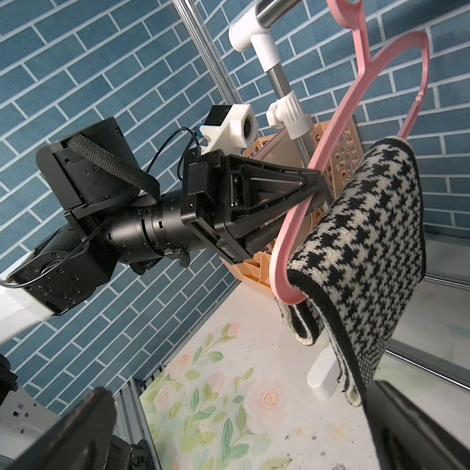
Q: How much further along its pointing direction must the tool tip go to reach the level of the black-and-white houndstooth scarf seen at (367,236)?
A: 17 cm or so.
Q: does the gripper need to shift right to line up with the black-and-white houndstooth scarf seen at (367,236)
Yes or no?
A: Yes.
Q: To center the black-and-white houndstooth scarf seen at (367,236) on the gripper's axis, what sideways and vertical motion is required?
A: The gripper should go 13 cm to the right and 2 cm down.
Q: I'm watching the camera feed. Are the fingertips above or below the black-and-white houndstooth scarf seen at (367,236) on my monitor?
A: In the picture, the fingertips are below the black-and-white houndstooth scarf seen at (367,236).
